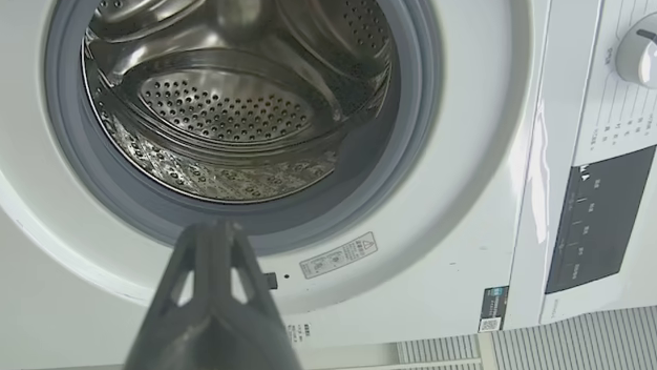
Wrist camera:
Query: Judging by depth only, is the point at column 99, row 35 nearer to the viewer than the point at column 509, row 297? Yes or no?
Result: Yes.
Query: which of the point at column 494, row 311 and the point at column 110, row 106 does the camera see from farther away
Result: point at column 494, row 311
Query: How much more remote from the camera is the point at column 523, row 269 than the point at column 544, row 100, in m? Number only.
Result: 0.099
Query: Less than 0.4m between the lens and the point at column 390, row 149? Yes or no?
Result: No.
